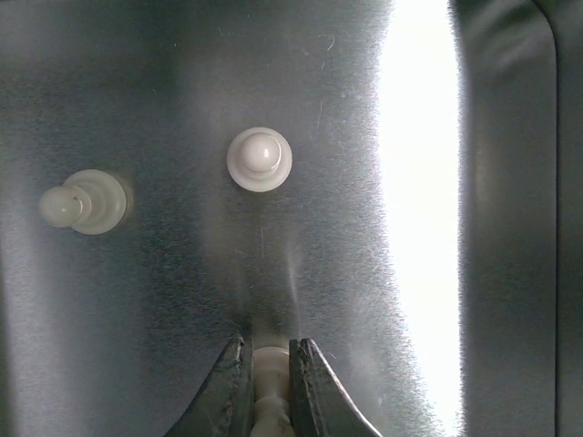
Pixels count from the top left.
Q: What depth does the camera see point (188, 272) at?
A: Point (188, 272) sits about 102 mm away.
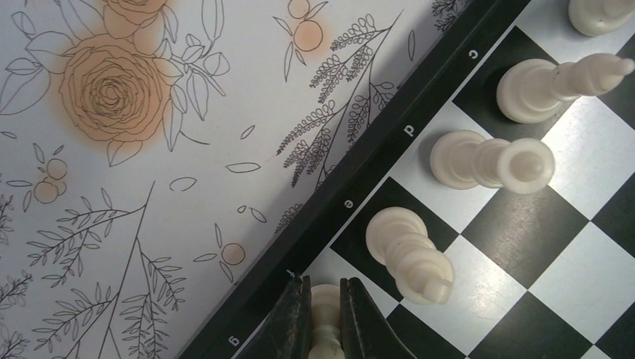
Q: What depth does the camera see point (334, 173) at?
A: Point (334, 173) sits about 110 mm away.
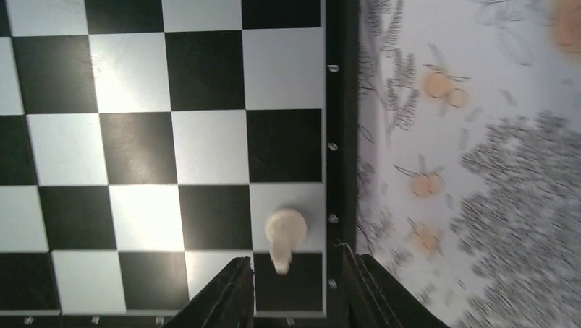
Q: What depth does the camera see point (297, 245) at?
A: Point (297, 245) sits about 136 mm away.
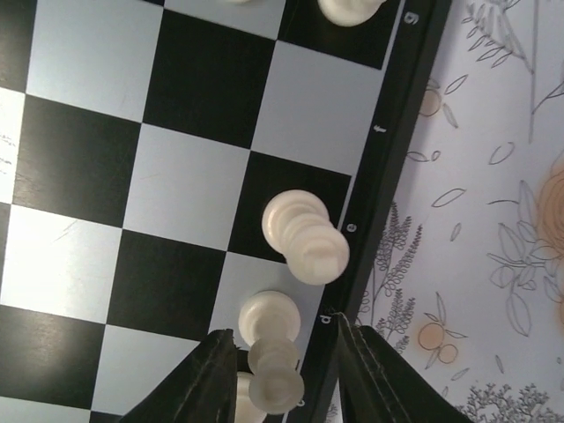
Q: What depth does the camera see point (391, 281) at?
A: Point (391, 281) sits about 141 mm away.
